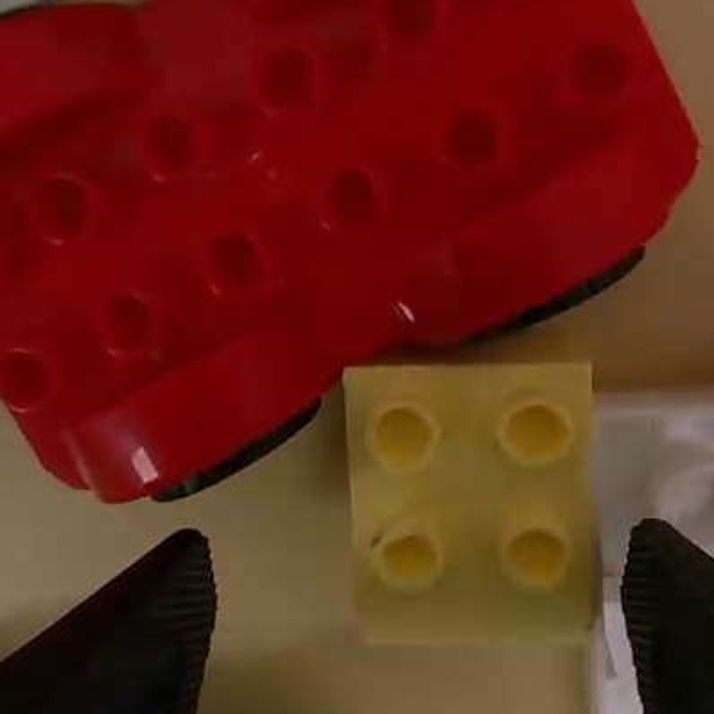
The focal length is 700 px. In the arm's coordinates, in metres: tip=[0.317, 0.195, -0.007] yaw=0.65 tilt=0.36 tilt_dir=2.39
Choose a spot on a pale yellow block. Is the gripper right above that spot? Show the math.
Pale yellow block: pixel (470, 501)
Where the gripper would land: (420, 564)
Offset right in the image ≈ 0.006 m
Offset up in the image ≈ 0.010 m
Image right, in the arm's axes = (cos(yaw), sin(yaw)) = (cos(0.65), sin(0.65)) = (0.796, 0.605)
Image up, in the arm's axes = (-sin(yaw), cos(yaw)) = (-0.605, 0.796)
Move = offset right × image right + offset up × image up = 0.006 × (0.796, 0.605) + 0.010 × (-0.605, 0.796) = (-0.001, 0.012) m
New position = tip + move = (0.317, 0.195) + (-0.001, 0.012) = (0.316, 0.207) m
Distance to move = √((-0.001)² + 0.012²) = 0.012 m
Lined up (within 0.02 m)? 0.012 < 0.02, so yes
